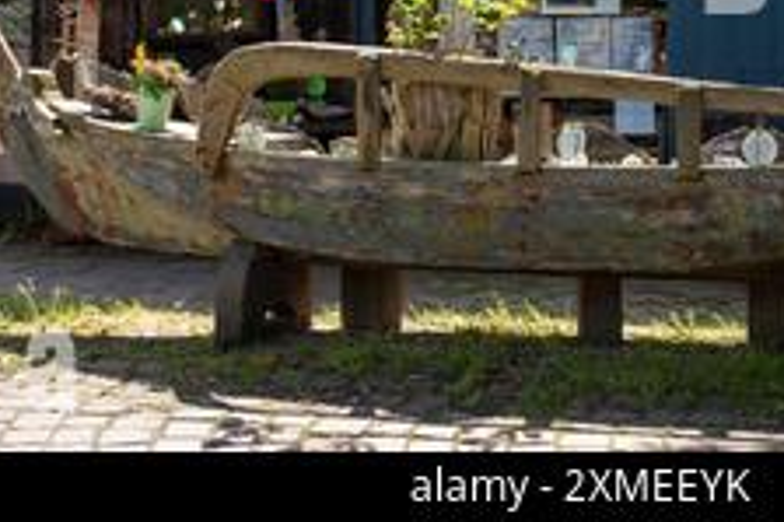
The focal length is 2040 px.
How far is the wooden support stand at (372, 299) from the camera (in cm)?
853.1
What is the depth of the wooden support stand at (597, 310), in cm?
819.5
